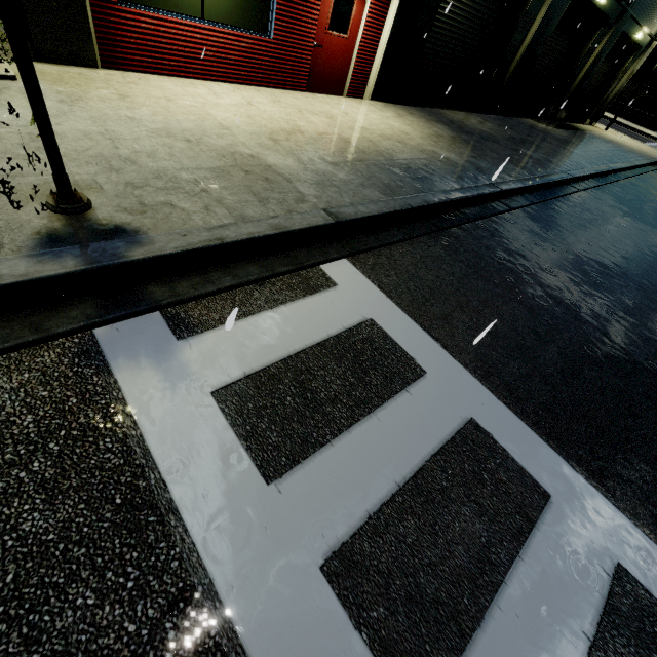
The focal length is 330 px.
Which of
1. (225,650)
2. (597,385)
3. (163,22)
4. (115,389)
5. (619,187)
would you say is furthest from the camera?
(619,187)

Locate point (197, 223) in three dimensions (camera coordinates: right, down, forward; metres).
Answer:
(-1.41, -1.13, 3.53)

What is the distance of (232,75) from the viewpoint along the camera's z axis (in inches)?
290

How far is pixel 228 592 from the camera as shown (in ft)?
5.89

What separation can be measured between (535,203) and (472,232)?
3536mm

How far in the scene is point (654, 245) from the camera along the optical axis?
27.7 feet

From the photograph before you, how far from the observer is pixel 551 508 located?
265 centimetres

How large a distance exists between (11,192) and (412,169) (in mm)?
6143

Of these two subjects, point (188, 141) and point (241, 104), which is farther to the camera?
point (241, 104)

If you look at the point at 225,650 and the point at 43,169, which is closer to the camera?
the point at 225,650

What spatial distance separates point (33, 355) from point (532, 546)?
3892 millimetres

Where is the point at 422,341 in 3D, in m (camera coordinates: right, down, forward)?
(1.03, 0.14, 3.61)

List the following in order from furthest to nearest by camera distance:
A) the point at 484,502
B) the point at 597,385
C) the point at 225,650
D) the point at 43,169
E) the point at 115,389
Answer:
the point at 597,385
the point at 43,169
the point at 484,502
the point at 115,389
the point at 225,650

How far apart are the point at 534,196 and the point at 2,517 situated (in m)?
10.5

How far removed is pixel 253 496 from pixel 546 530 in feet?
7.36

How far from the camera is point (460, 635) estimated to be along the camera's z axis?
6.35ft

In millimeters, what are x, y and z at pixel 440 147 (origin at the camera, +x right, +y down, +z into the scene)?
(2879, -4641, 8414)

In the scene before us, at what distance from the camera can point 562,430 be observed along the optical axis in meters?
3.26

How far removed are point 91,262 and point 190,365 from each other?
3.97 feet

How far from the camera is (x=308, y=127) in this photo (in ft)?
21.9

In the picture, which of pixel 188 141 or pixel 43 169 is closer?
pixel 43 169

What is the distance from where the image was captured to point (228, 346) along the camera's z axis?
9.47 ft

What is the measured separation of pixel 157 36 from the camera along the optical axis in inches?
242
